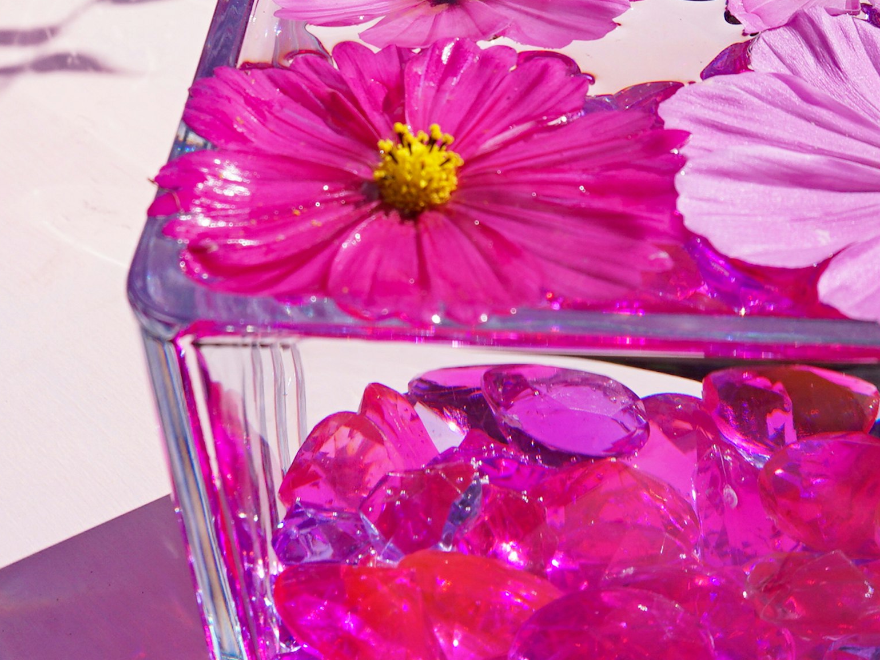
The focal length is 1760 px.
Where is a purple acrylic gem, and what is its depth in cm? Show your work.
Pixel: (565, 409)
Edges: (486, 389), (644, 429)
Size in the image = sqrt((644 - 486)**2 + (429 - 389)**2) = 163 px
True size ~ 1.9 cm
Depth = focal length * true size / size in the image = 1760 * 1.9 / 163 = 20.5 cm
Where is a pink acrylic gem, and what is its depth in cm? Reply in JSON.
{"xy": [611, 657], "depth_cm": 21.4}
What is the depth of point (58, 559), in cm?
31.9
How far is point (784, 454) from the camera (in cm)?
20.4
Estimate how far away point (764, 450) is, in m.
0.205
